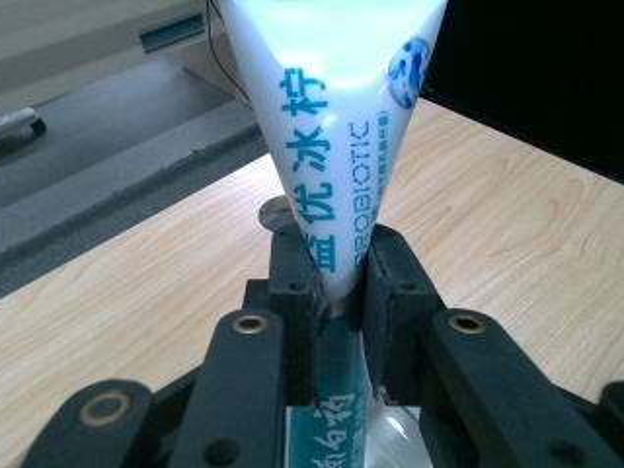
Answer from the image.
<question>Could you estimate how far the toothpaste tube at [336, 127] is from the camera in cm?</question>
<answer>7.4 cm</answer>
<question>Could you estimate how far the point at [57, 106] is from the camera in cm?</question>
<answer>172.5 cm</answer>
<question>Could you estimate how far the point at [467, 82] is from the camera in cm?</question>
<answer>130.4 cm</answer>
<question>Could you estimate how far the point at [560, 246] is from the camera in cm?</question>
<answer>34.9 cm</answer>
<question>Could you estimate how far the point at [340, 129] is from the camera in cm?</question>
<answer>7.4 cm</answer>
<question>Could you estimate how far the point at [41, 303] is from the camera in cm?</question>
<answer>32.6 cm</answer>
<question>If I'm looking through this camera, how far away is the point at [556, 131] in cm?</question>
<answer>116.4 cm</answer>
